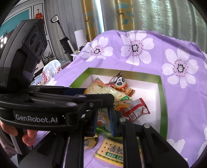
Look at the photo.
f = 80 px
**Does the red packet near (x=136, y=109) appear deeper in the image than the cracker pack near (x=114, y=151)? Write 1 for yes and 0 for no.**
1

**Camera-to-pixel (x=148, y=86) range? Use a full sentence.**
In camera coordinates, pixel (x=148, y=86) has a depth of 9.9 in.

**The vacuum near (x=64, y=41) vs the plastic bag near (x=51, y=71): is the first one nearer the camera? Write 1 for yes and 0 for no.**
0

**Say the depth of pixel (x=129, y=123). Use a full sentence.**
The image puts pixel (x=129, y=123) at a depth of 2.7 in.

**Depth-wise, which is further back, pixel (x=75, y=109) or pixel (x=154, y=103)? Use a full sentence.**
As for pixel (x=75, y=109) and pixel (x=154, y=103), the farther away is pixel (x=154, y=103).

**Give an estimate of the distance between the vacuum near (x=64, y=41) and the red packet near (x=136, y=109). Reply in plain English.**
Straight-line distance, the vacuum near (x=64, y=41) to the red packet near (x=136, y=109): 53.3 in.

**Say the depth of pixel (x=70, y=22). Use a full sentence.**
Pixel (x=70, y=22) appears at a camera distance of 39.8 in.

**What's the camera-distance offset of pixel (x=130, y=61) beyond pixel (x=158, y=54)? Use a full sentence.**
The additional distance from the camera to pixel (x=130, y=61), beyond pixel (x=158, y=54), is 5.1 in.

